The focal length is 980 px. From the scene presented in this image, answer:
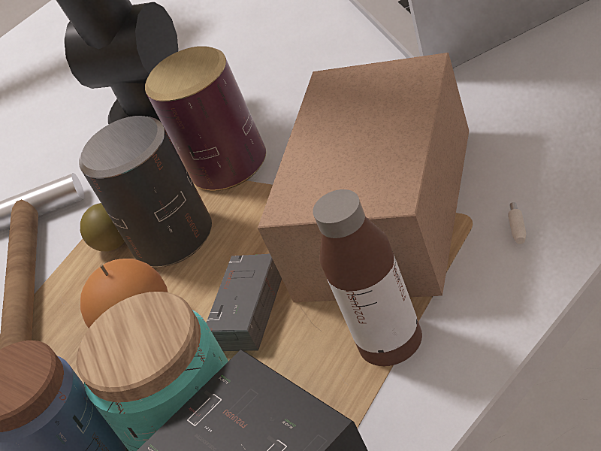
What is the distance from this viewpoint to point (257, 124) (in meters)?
0.934

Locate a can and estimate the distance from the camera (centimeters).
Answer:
(146, 190), 76.5 centimeters

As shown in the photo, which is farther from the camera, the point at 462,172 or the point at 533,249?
the point at 462,172

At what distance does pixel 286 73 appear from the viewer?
983mm

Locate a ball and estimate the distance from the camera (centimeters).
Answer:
(99, 229), 83.2 centimeters

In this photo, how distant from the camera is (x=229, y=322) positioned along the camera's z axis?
2.343 feet

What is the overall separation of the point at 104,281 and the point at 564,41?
457 millimetres

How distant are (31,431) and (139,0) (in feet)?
2.410

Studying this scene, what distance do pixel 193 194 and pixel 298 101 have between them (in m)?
0.184

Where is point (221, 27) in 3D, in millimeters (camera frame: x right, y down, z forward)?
(-89, -222, 1097)

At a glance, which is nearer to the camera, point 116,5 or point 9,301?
point 9,301

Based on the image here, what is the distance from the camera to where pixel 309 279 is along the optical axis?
2.355ft

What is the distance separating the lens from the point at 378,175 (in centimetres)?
68.8

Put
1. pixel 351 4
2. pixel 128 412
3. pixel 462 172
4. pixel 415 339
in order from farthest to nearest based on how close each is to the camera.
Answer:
pixel 351 4 → pixel 462 172 → pixel 415 339 → pixel 128 412

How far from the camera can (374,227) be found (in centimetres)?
61.5

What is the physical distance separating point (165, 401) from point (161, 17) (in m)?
0.431

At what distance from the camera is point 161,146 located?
764 millimetres

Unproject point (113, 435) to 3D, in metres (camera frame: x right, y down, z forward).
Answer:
(-0.128, 0.143, 0.665)

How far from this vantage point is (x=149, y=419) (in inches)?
24.16
